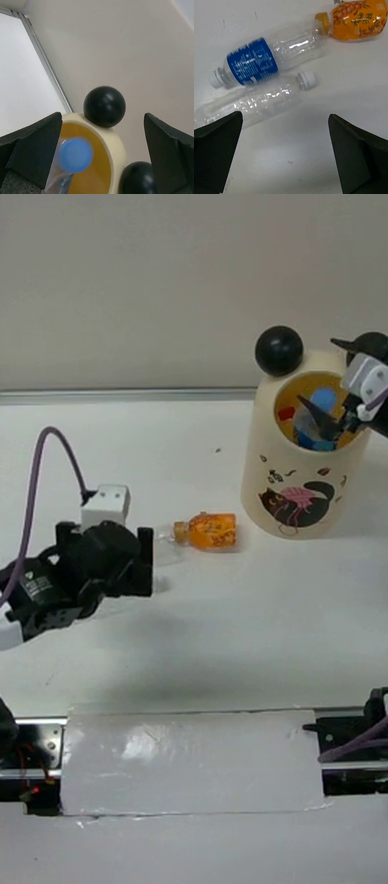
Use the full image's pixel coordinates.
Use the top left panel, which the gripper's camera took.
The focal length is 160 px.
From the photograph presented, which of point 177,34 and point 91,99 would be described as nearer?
point 91,99

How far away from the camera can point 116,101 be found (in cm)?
24.9

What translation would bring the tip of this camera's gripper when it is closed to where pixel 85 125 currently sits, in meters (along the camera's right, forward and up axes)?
(-0.023, 0.109, -0.029)

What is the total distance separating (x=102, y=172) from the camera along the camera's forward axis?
0.828 ft

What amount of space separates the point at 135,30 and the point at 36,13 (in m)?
0.57

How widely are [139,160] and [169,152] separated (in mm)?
519

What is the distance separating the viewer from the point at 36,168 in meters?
0.10

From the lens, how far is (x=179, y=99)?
45.7 centimetres

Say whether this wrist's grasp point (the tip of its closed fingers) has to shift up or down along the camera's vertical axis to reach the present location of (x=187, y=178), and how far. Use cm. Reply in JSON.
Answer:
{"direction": "down", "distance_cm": 1.8}

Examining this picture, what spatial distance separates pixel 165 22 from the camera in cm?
45.6

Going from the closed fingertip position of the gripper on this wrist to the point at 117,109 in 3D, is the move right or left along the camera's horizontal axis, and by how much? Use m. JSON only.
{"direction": "right", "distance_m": 0.028}

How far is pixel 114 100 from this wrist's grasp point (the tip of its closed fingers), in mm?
103

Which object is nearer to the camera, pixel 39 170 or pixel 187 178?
pixel 187 178

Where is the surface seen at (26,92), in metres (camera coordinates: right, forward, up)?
(-0.263, 0.611, 0.017)

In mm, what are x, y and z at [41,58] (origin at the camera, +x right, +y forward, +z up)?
(-259, 763, 180)

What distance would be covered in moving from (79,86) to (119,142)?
0.45 m

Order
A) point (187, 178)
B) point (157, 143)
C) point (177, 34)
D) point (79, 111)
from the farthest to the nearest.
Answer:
point (79, 111)
point (177, 34)
point (157, 143)
point (187, 178)

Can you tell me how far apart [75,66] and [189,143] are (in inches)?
25.61

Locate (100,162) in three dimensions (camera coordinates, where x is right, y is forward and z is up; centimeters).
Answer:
(0.6, 25.5, -10.5)

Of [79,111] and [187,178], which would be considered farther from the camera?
[79,111]

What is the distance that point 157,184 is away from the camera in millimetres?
105

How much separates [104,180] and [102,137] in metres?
0.07

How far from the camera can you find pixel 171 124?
477 mm

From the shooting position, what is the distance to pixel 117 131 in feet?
1.96

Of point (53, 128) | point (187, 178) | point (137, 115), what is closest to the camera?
point (187, 178)

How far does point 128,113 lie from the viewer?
0.56 metres

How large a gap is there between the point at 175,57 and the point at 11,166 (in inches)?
19.18
